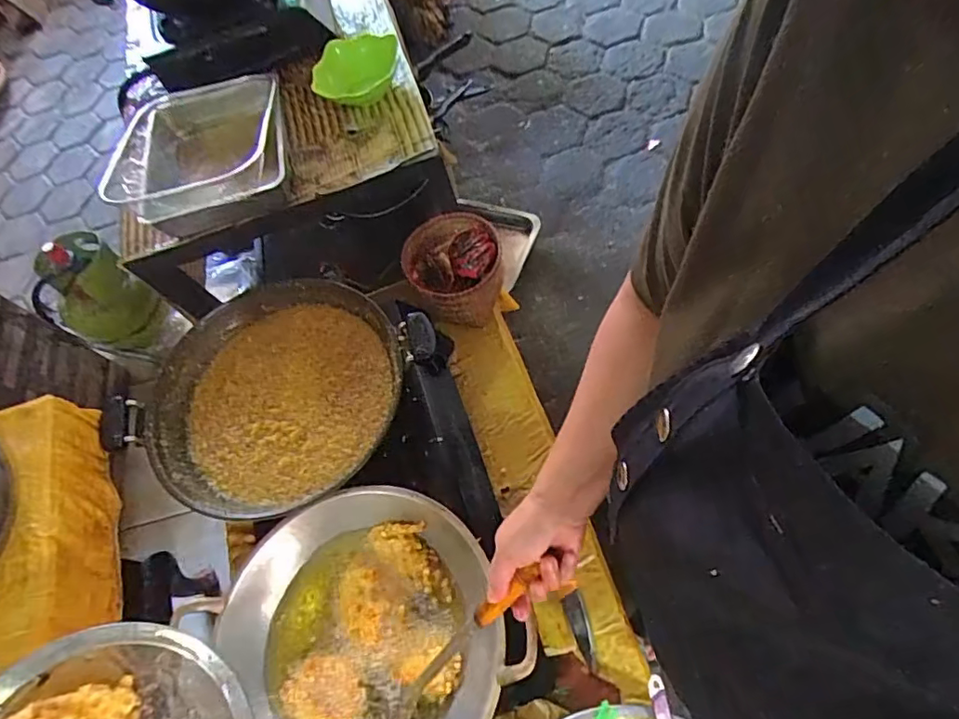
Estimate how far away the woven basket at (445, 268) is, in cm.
110.6
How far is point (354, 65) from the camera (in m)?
1.008
